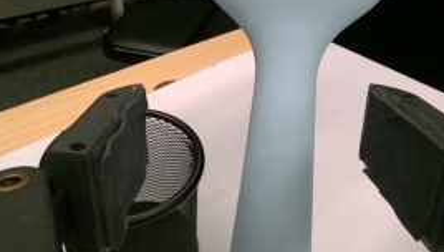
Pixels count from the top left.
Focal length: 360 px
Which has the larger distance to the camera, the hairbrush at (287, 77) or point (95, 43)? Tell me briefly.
Point (95, 43) is further away.
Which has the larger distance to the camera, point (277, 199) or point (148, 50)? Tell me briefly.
Point (148, 50) is further away.
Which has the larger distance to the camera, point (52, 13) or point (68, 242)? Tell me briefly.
Point (52, 13) is further away.
